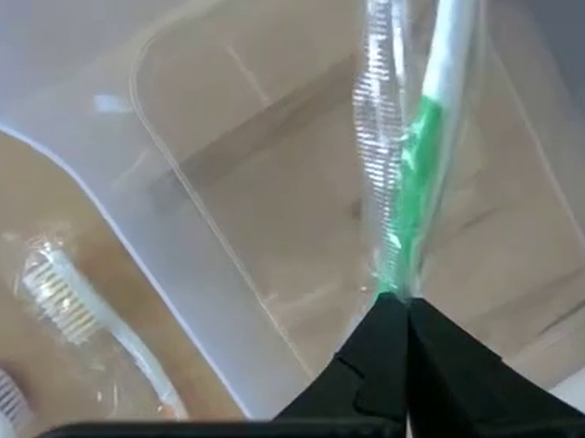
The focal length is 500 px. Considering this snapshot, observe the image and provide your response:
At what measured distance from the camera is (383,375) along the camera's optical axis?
69mm

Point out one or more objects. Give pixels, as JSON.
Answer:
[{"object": "clear wrapper", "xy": [422, 117]}]

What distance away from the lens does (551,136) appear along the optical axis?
196 mm

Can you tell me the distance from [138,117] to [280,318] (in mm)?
98

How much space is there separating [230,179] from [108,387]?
98mm

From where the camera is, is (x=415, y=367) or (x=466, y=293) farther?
(x=466, y=293)

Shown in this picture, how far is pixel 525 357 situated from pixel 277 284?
11.3 centimetres

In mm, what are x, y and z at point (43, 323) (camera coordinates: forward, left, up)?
(208, 97, -41)

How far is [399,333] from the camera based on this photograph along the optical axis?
8.3 cm

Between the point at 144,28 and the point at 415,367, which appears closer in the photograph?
the point at 415,367

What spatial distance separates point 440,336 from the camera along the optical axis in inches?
3.19

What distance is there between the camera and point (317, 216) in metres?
0.211

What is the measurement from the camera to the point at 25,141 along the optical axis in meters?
0.200

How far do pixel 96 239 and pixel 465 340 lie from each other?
16.4cm

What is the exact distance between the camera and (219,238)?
21.1cm

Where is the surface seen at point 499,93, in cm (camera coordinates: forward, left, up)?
(19.6, -8.4, 5.2)

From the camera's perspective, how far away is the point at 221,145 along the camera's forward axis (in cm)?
20.8
